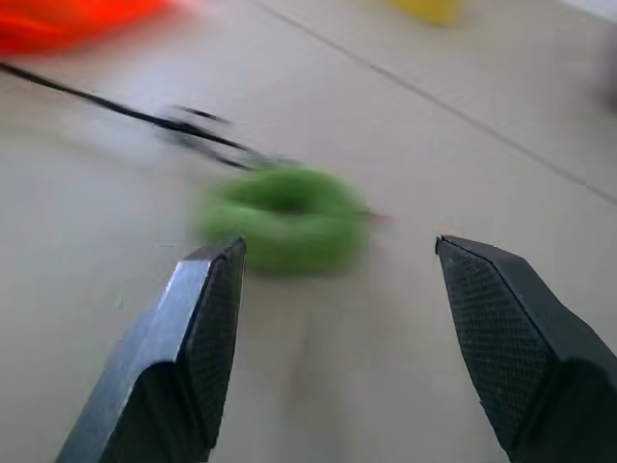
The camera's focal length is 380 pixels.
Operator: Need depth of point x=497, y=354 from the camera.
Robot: 73 millimeters or so.
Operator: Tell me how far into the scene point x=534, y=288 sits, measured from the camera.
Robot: That's 68 millimeters.
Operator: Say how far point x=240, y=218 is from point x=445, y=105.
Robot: Straight line: 207 millimeters.
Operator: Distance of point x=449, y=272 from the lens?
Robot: About 97 millimeters from the camera.
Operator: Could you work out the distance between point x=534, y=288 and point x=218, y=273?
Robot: Best guess: 59 millimeters.
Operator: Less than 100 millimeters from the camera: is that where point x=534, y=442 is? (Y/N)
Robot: Y
